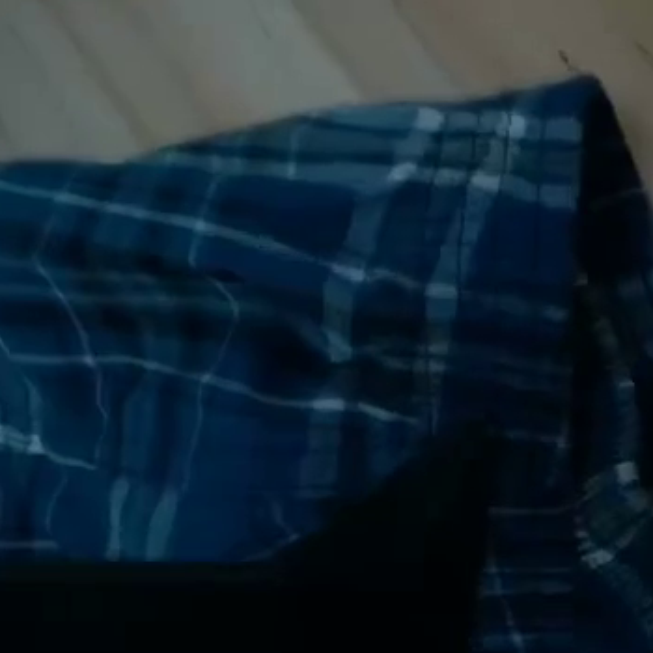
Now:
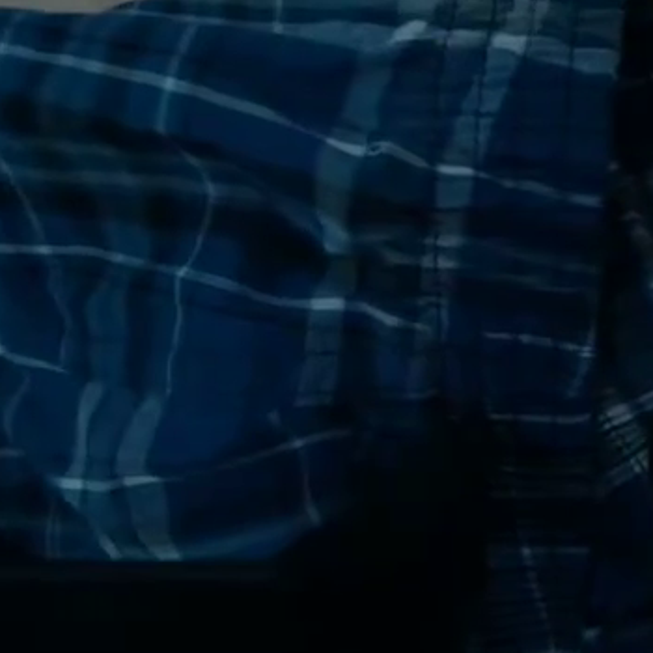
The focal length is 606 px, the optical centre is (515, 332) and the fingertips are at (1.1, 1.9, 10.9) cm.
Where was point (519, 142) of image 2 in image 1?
[496, 266]
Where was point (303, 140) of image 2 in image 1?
[311, 269]
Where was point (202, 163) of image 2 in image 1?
[226, 286]
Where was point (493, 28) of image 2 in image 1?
[472, 168]
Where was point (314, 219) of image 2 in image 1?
[321, 333]
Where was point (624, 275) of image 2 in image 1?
[593, 378]
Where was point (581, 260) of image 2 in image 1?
[554, 362]
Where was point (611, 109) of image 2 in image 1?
[572, 236]
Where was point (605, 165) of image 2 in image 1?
[572, 282]
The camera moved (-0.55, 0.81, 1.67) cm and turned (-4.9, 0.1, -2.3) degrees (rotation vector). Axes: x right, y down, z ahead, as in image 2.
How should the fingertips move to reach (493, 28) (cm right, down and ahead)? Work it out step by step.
Match in image 1: (472, 168)
Lens distortion: small
Corrected for the turn = (472, 168) rotated by (4.9, -0.1, 2.3) degrees = (478, 109)
Parallax in y = 109 - 28 = 81 px
Pixels from centre = 109 - 332 = -223 px
Depth = (focal length · move down - pixels from centre · move ahead) / parallax = (606 · 0.81 - (-223) · 1.67) / 81 = (490.86 - (-372.41)) / 81 = 863.27 / 81 = 10.7 cm
Right of the camera = (x - centre x) · depth / focal length = (493 - 515) · 10.7 / 606 = -0.4 cm
Down from the camera = (y - centre y) · depth / focal length = (28 - 332) · 10.7 / 606 = -5.4 cm
From the fingertips = (right, down, depth) - fingertips = (-0.4, -5.4, 10.7) - (1.1, 1.9, 10.9) = (-1.5, -7.3, -0.2) cm
Between the fingers? no
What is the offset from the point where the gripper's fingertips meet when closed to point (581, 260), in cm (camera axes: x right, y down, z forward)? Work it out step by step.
Match in image 1: (554, 362)
Lens distortion: small
Corrected for the turn = (554, 362) rotated by (4.9, -0.1, 2.3) degrees = (553, 312)
Parallax in y = 312 - 260 = 52 px
Pixels from centre = 312 - 332 = -20 px
Depth = (focal length · move down - pixels from centre · move ahead) / parallax = (606 · 0.81 - (-20) · 1.67) / 52 = (490.86 - (-33.4)) / 52 = 524.26 / 52 = 10.1 cm
Right of the camera = (x - centre x) · depth / focal length = (581 - 515) · 10.1 / 606 = 1.1 cm
Down from the camera = (y - centre y) · depth / focal length = (260 - 332) · 10.1 / 606 = -1.2 cm
From the fingertips = (right, down, depth) - fingertips = (1.1, -1.2, 10.1) - (1.1, 1.9, 10.9) = (0.0, -3.1, -0.8) cm
Between the fingers? no
